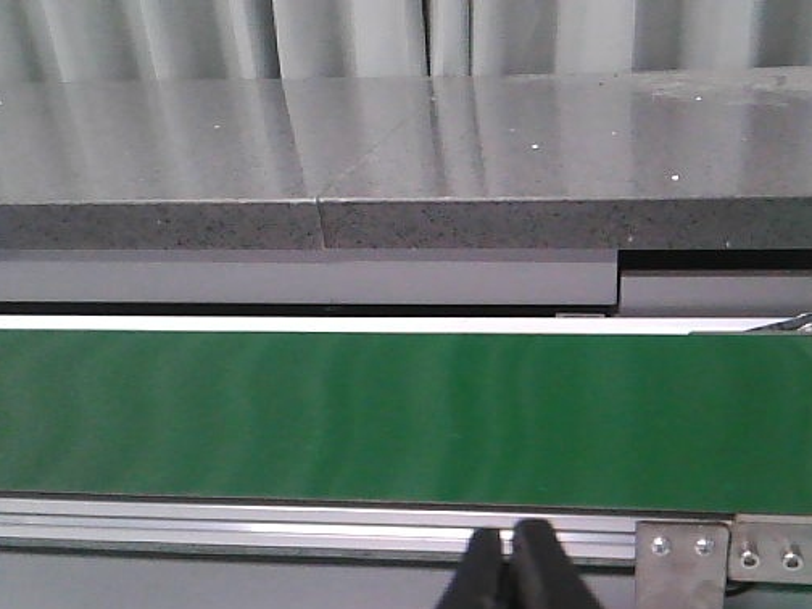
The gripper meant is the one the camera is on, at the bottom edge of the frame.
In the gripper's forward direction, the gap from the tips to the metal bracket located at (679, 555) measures 157 millimeters.
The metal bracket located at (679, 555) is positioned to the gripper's right.
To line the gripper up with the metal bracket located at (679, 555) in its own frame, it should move 61 millimeters to the right and 99 millimeters down.
